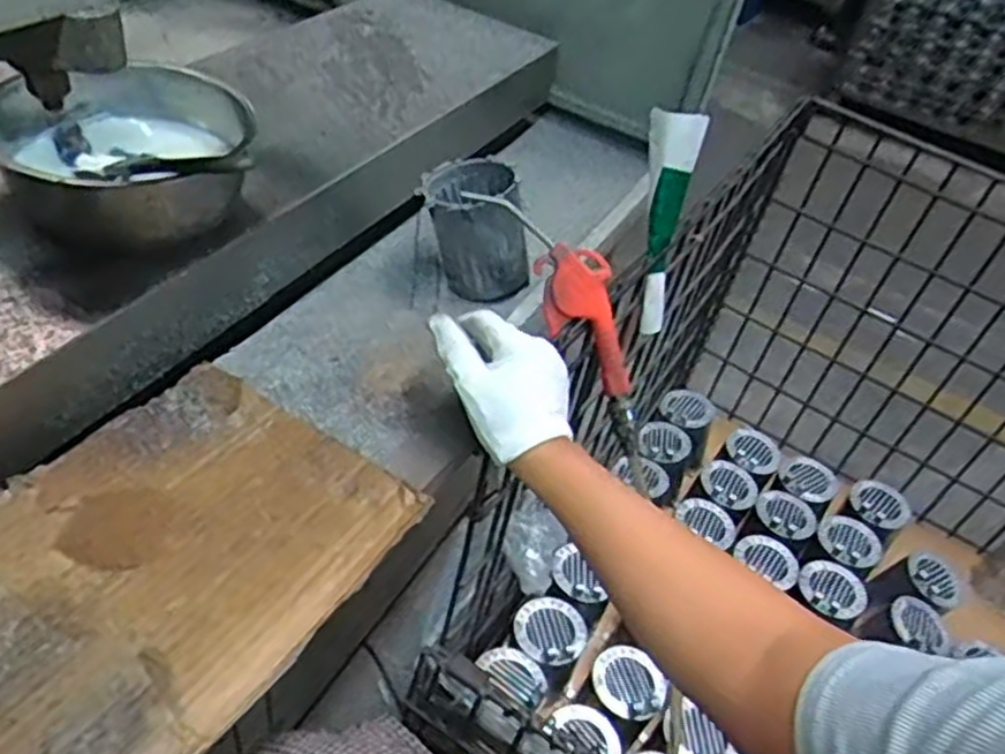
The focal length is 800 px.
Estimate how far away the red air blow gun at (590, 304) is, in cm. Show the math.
Endpoints: (576, 248), (608, 397)
Actual size ≈ 12.8 cm
Size in the image = √((608 − 576)² + (397 − 248)²) = 152 px
Depth = focal length × actual size / size in the image = 800 × 12.8 / 152 = 67.4 cm
